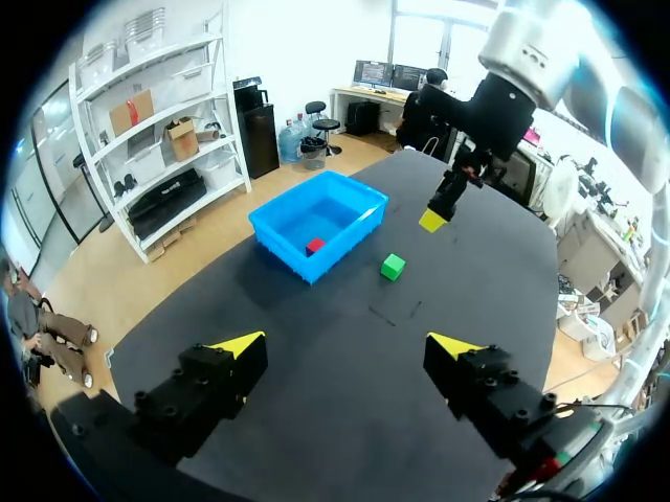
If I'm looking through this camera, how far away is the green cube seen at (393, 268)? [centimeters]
36.8

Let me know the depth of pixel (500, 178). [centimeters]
122.2

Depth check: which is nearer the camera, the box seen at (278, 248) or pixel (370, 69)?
box seen at (278, 248)

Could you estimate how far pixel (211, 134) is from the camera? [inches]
48.3

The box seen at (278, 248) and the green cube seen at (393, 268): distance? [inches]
7.7

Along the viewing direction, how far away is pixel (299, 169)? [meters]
2.040

